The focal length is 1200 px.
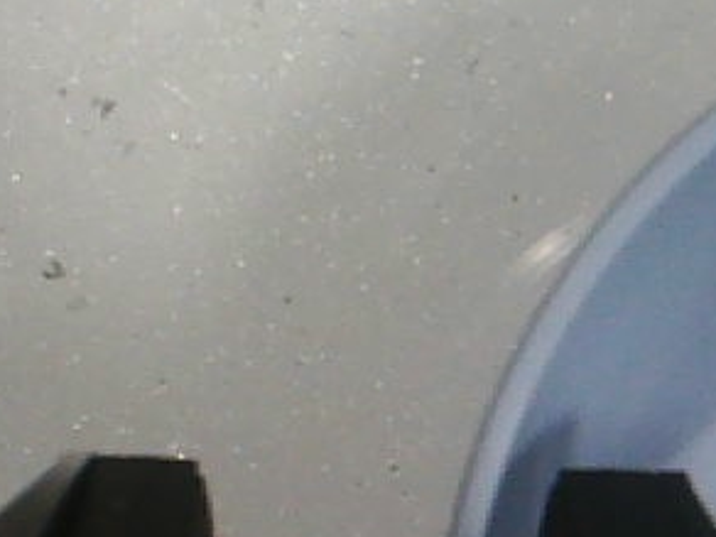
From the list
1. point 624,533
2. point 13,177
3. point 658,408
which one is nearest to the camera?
point 624,533

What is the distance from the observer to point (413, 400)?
16.0 cm

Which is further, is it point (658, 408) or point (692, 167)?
point (658, 408)

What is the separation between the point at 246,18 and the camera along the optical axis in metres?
0.17

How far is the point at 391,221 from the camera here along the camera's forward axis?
0.16 m

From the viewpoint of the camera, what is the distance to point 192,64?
165 millimetres

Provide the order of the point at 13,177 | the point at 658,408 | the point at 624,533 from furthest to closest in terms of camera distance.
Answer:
the point at 13,177 > the point at 658,408 > the point at 624,533

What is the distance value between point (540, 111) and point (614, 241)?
6.1cm

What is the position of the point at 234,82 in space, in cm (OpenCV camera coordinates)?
(-1.7, -2.5, 16.4)

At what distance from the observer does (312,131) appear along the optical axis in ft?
0.54

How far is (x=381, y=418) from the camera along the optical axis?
16.0 centimetres

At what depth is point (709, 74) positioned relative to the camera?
164 millimetres

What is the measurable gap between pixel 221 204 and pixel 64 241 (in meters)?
0.02

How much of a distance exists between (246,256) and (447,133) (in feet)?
0.10

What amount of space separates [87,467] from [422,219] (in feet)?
0.22

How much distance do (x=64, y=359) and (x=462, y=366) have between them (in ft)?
0.17

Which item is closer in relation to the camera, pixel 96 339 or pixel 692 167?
pixel 692 167

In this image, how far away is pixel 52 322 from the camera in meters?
0.16

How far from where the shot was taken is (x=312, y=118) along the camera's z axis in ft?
0.54

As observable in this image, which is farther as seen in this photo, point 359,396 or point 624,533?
point 359,396

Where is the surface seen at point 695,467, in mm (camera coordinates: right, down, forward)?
(43, 26, 154)

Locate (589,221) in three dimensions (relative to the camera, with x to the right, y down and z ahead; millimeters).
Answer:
(31, -6, 162)
